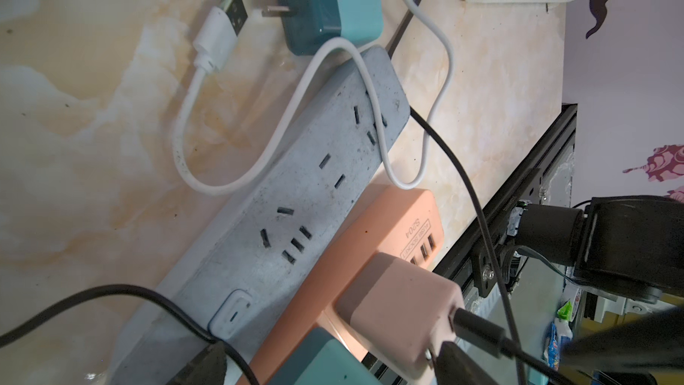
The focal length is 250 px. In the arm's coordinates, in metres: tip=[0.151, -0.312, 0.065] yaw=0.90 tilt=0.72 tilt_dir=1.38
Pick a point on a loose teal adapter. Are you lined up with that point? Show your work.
Loose teal adapter: pixel (330, 23)
Spot straight below the gripper: (288, 325)
Gap right in the image ≈ 0.023 m
Gap up in the image ≈ 0.124 m
Image right, in the arm's axes = (cos(yaw), sin(yaw)) = (cos(0.90), sin(0.90)) = (0.622, 0.783)
Image up, in the arm's axes = (-sin(yaw), cos(yaw)) = (-0.783, 0.622)
Move = gap right × image right + gap up × image up = 0.023 × (0.622, 0.783) + 0.124 × (-0.783, 0.622) = (-0.083, 0.095) m
New position = tip + move = (0.151, -0.312) + (-0.083, 0.095) = (0.068, -0.217) m
Length of the move = √((-0.083)² + 0.095²) = 0.126 m
Lined up (within 0.02 m)? 0.126 ≥ 0.02, so no
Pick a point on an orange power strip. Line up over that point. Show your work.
Orange power strip: pixel (388, 221)
Spot straight below the gripper: (288, 325)
Gap right in the image ≈ 0.071 m
Gap up in the image ≈ 0.038 m
Image right, in the arm's axes = (cos(yaw), sin(yaw)) = (cos(0.90), sin(0.90)) = (0.622, 0.783)
Image up, in the arm's axes = (-sin(yaw), cos(yaw)) = (-0.783, 0.622)
Move = gap right × image right + gap up × image up = 0.071 × (0.622, 0.783) + 0.038 × (-0.783, 0.622) = (0.014, 0.079) m
New position = tip + move = (0.151, -0.312) + (0.014, 0.079) = (0.165, -0.233) m
Length of the move = √(0.014² + 0.079²) = 0.080 m
Already lined up (within 0.02 m)? 0.080 ≥ 0.02, so no
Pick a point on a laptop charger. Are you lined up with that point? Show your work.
Laptop charger: pixel (396, 315)
Spot straight below the gripper: (288, 325)
Gap right in the image ≈ 0.031 m
Gap up in the image ≈ 0.009 m
Image right, in the arm's axes = (cos(yaw), sin(yaw)) = (cos(0.90), sin(0.90)) = (0.622, 0.783)
Image up, in the arm's axes = (-sin(yaw), cos(yaw)) = (-0.783, 0.622)
Move = gap right × image right + gap up × image up = 0.031 × (0.622, 0.783) + 0.009 × (-0.783, 0.622) = (0.012, 0.030) m
New position = tip + move = (0.151, -0.312) + (0.012, 0.030) = (0.163, -0.282) m
Length of the move = √(0.012² + 0.030²) = 0.032 m
Lined up (within 0.02 m)? 0.032 ≥ 0.02, so no
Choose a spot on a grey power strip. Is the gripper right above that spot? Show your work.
Grey power strip: pixel (295, 202)
Spot straight below the gripper: (288, 325)
Gap right in the image ≈ 0.003 m
Gap up in the image ≈ 0.054 m
Image right, in the arm's axes = (cos(yaw), sin(yaw)) = (cos(0.90), sin(0.90)) = (0.622, 0.783)
Image up, in the arm's axes = (-sin(yaw), cos(yaw)) = (-0.783, 0.622)
Move = gap right × image right + gap up × image up = 0.003 × (0.622, 0.783) + 0.054 × (-0.783, 0.622) = (-0.040, 0.036) m
New position = tip + move = (0.151, -0.312) + (-0.040, 0.036) = (0.111, -0.276) m
Length of the move = √((-0.040)² + 0.036²) = 0.054 m
Lined up (within 0.02 m)? 0.054 ≥ 0.02, so no
